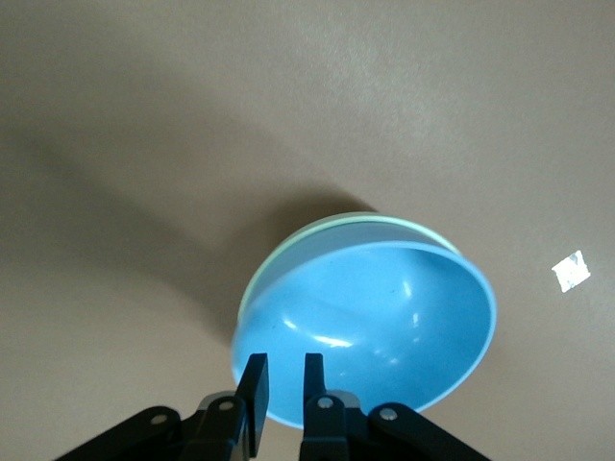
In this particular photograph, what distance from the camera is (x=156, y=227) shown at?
22.3 centimetres

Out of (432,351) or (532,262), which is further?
(532,262)

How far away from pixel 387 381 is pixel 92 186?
203 mm

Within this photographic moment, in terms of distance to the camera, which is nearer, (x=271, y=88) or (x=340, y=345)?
(x=271, y=88)

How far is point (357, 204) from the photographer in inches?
9.39

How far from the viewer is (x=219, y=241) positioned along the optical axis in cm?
23.3

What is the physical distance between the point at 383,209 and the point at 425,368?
10.0 centimetres

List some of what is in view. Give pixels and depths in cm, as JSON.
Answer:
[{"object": "green bowl", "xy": [322, 226], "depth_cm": 19.2}]

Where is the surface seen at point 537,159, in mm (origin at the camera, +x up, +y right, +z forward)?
(50, 152, 247)

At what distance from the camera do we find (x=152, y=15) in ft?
0.606

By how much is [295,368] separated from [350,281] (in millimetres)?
60

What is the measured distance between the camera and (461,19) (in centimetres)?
20.8

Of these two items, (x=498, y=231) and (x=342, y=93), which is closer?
(x=342, y=93)

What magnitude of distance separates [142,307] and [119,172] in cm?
8.9

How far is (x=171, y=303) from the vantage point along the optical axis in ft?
0.799

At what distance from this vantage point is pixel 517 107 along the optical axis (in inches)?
9.12

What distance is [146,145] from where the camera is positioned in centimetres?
20.6

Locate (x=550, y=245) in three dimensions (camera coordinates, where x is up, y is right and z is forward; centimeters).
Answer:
(-0.8, 17.8, 27.4)
